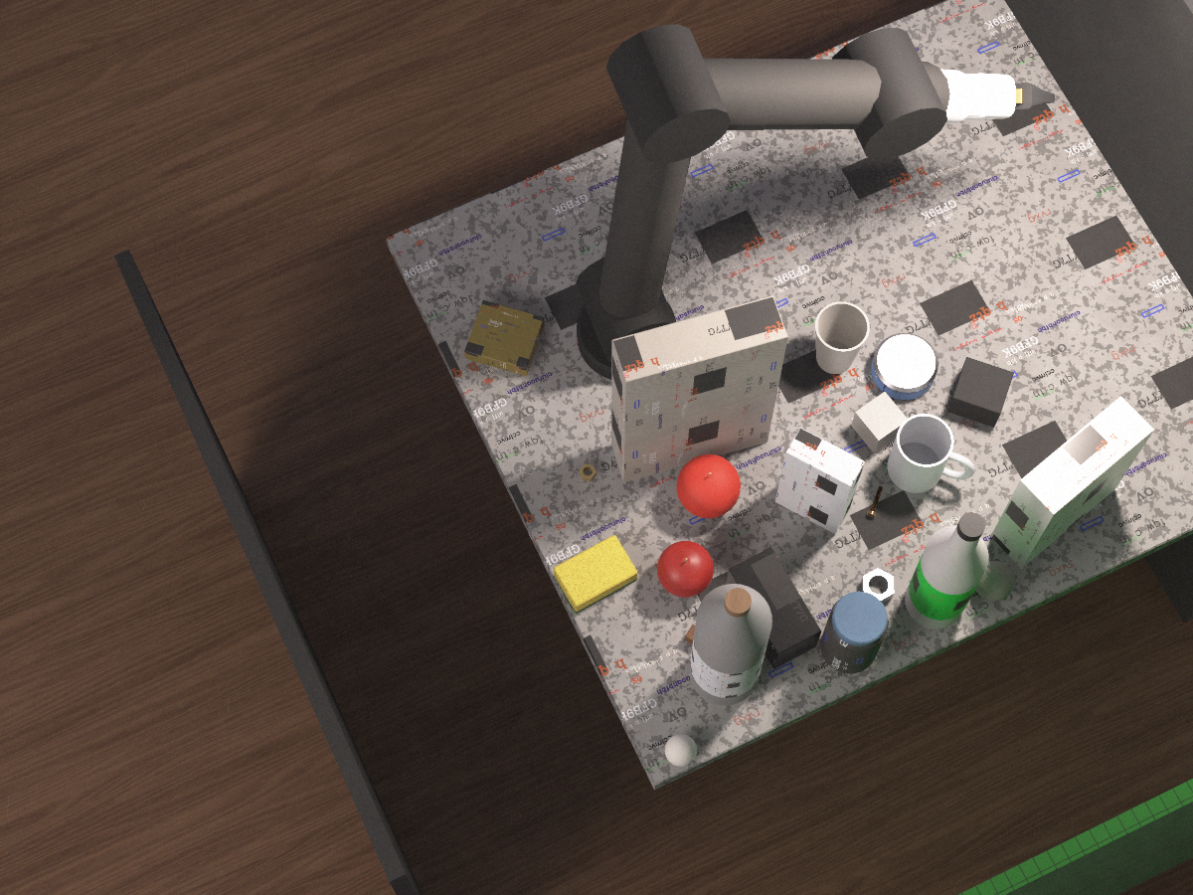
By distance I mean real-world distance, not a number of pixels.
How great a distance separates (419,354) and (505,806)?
0.773m

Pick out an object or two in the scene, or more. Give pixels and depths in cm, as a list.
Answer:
- box (1071, 481): 256.7 cm
- ball (680, 750): 263.1 cm

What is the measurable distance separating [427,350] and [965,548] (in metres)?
1.327

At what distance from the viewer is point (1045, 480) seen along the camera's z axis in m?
2.567

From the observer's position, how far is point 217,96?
3.750 meters

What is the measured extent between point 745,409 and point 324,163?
1.295 metres

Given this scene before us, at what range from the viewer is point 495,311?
2855 mm

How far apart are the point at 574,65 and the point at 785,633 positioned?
146.4 centimetres

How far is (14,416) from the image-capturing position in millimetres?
3539

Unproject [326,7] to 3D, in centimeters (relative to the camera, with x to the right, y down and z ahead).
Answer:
(-47.9, -78.1, 381.3)

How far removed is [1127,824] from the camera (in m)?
2.133

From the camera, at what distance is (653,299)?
269.9cm

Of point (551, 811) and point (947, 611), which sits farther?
point (551, 811)

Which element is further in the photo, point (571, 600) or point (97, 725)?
point (97, 725)

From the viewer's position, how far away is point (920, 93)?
2372mm

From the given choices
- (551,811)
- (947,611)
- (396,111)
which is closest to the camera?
(947,611)

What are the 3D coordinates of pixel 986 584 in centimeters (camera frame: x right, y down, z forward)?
(49.0, 17.2, 270.0)

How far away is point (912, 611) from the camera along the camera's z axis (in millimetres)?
2714
